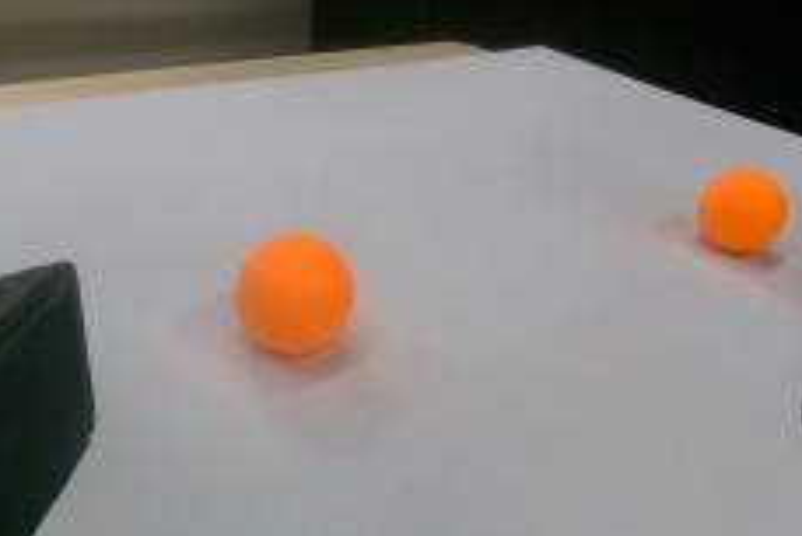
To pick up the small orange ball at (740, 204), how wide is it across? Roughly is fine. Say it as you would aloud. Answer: Forty millimetres.
